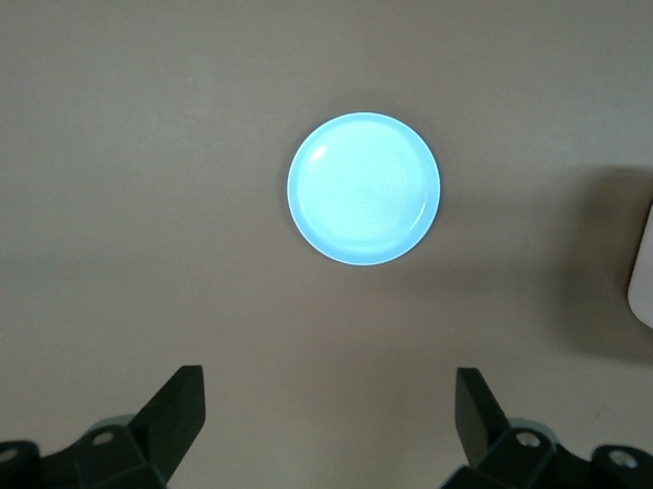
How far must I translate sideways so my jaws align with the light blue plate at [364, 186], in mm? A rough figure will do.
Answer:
right: 20
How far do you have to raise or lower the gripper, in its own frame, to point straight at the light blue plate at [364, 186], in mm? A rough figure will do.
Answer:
up: 84
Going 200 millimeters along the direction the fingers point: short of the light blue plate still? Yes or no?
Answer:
yes
